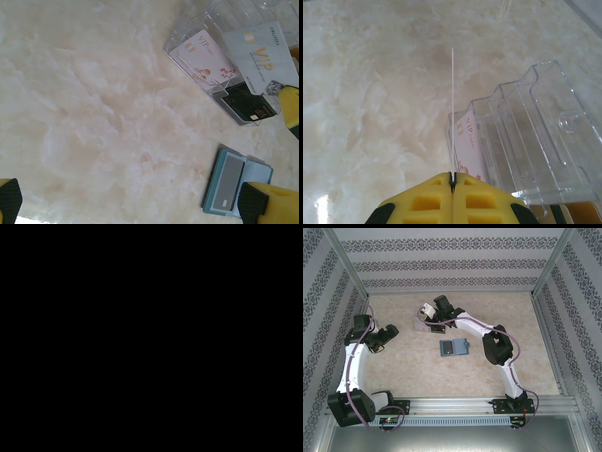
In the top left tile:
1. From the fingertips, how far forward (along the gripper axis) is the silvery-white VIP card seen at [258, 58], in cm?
16.4
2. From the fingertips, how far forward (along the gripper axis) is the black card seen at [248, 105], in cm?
23.5
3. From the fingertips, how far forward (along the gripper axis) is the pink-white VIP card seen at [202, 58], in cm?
22.2
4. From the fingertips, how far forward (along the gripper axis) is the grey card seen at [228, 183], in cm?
20.2
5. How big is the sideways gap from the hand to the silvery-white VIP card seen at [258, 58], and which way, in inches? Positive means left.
-5.3
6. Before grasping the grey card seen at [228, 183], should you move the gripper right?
yes
